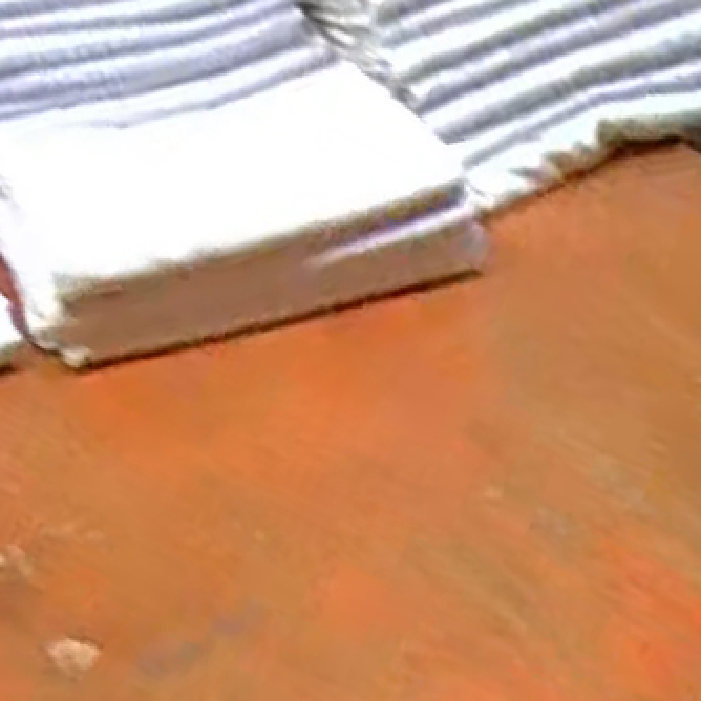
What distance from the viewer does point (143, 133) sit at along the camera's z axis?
50.52 inches

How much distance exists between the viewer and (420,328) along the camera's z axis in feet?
3.687

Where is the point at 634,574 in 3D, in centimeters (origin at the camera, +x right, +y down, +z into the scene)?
(18.5, 14.6, 88.6)

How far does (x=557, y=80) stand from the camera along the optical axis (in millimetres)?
1373

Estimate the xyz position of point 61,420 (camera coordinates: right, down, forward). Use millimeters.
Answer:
(-224, 55, 1063)

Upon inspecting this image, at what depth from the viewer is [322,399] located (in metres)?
1.068

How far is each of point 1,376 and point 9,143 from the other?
231mm

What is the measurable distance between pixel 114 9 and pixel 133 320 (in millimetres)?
328

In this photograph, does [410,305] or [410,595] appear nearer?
[410,595]

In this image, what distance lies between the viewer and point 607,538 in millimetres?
915

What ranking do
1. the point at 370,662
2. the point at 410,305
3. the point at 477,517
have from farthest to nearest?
1. the point at 410,305
2. the point at 477,517
3. the point at 370,662

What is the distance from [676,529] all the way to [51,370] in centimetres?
51.5

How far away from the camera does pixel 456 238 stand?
4.034ft

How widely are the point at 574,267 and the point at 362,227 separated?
19.0 centimetres

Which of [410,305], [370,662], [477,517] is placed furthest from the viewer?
[410,305]

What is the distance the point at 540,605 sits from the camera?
86.4cm

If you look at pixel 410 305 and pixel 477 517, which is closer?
pixel 477 517

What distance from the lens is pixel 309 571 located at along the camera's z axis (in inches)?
35.14

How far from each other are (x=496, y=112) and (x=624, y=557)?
582 mm

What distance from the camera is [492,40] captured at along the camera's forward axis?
1324mm

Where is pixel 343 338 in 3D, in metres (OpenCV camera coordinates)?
(-0.006, -0.008, 1.128)

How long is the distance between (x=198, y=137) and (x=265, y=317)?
0.218 meters

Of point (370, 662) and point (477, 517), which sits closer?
point (370, 662)
